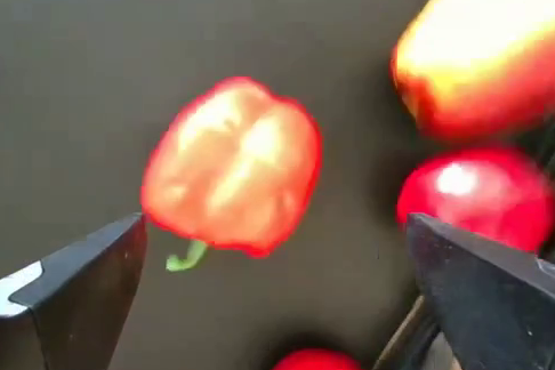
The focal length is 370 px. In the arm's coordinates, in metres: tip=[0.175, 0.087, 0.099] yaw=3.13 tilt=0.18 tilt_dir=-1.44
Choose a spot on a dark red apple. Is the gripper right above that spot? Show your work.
Dark red apple: pixel (474, 195)
Going straight down, the gripper lands at: (280, 198)
Error right in the picture ≈ 0.101 m
Error up in the picture ≈ -0.008 m
Picture right, in the arm's axes = (cos(yaw), sin(yaw)) = (cos(3.13), sin(3.13)) = (-1.000, 0.012)
Picture up, in the arm's axes = (-sin(yaw), cos(yaw)) = (-0.012, -1.000)
Move = error right × picture right + error up × picture up = 0.101 × (-1.000, 0.012) + (-0.008) × (-0.012, -1.000) = (-0.101, 0.009) m
Target = tip + move = (0.175, 0.087) + (-0.101, 0.009) = (0.074, 0.096) m
Length of the move = √((-0.101)² + 0.009²) = 0.101 m
Lined up (within 0.02 m)? 0.101 ≥ 0.02, so no
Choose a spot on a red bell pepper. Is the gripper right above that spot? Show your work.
Red bell pepper: pixel (233, 178)
Going straight down, the gripper lands at: (280, 198)
Error right in the picture ≈ -0.019 m
Error up in the picture ≈ 0.009 m
Picture right, in the arm's axes = (cos(yaw), sin(yaw)) = (cos(3.13), sin(3.13)) = (-1.000, 0.012)
Picture up, in the arm's axes = (-sin(yaw), cos(yaw)) = (-0.012, -1.000)
Move = error right × picture right + error up × picture up = -0.019 × (-1.000, 0.012) + 0.009 × (-0.012, -1.000) = (0.019, -0.009) m
Target = tip + move = (0.175, 0.087) + (0.019, -0.009) = (0.194, 0.078) m
Length of the move = √(0.019² + (-0.009)²) = 0.021 m
Lined up (within 0.02 m)? 0.021 ≥ 0.02, so no
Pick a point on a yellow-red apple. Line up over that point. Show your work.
Yellow-red apple: pixel (508, 46)
Going straight down, the gripper lands at: (280, 198)
Error right in the picture ≈ 0.101 m
Error up in the picture ≈ 0.063 m
Picture right, in the arm's axes = (cos(yaw), sin(yaw)) = (cos(3.13), sin(3.13)) = (-1.000, 0.012)
Picture up, in the arm's axes = (-sin(yaw), cos(yaw)) = (-0.012, -1.000)
Move = error right × picture right + error up × picture up = 0.101 × (-1.000, 0.012) + 0.063 × (-0.012, -1.000) = (-0.102, -0.062) m
Target = tip + move = (0.175, 0.087) + (-0.102, -0.062) = (0.073, 0.025) m
Length of the move = √((-0.102)² + (-0.062)²) = 0.119 m
Lined up before the move (within 0.02 m)? 0.119 ≥ 0.02, so no
